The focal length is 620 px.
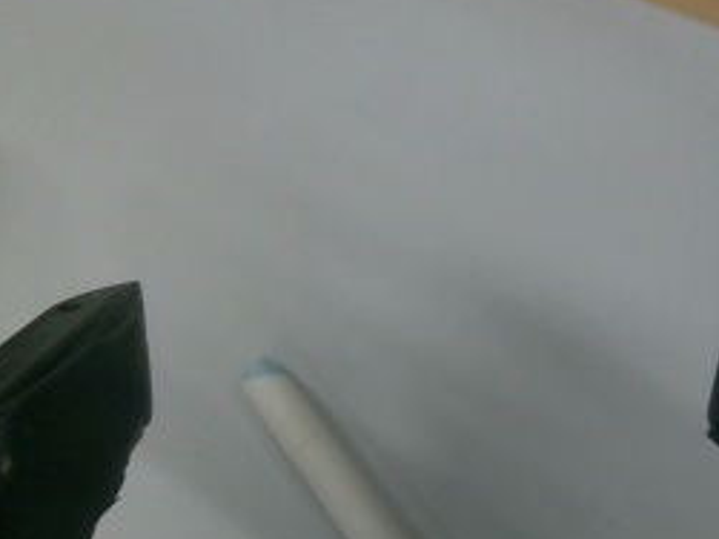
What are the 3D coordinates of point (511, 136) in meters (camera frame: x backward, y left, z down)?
(-0.233, -0.057, -0.050)

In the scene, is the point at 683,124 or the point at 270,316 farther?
the point at 683,124

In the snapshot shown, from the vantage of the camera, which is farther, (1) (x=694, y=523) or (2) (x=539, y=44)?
(2) (x=539, y=44)

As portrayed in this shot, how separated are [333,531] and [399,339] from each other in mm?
59

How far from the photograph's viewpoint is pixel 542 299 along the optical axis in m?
0.201

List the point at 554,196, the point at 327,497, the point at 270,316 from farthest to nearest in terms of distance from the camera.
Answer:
the point at 554,196
the point at 270,316
the point at 327,497

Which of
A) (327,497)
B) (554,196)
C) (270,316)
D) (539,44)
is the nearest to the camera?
(327,497)

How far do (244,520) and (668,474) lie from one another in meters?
0.120

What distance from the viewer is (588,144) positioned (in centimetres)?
23.2

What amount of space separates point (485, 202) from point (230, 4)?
0.461 ft

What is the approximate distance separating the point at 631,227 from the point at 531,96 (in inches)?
2.61

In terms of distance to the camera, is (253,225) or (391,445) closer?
(391,445)

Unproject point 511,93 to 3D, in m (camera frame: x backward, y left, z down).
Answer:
(-0.244, -0.059, -0.069)

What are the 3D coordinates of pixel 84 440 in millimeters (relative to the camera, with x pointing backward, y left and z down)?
(-72, 32, 20)

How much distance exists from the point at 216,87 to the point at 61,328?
18.6cm

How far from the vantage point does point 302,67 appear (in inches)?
9.78

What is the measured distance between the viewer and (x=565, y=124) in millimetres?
237

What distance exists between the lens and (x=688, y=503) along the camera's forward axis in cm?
17.2

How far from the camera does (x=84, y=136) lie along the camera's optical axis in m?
0.230

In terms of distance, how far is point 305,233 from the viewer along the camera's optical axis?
21.1 cm

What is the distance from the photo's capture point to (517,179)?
22.4cm

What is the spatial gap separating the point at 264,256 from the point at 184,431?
61mm

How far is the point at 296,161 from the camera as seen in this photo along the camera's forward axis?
8.89 inches
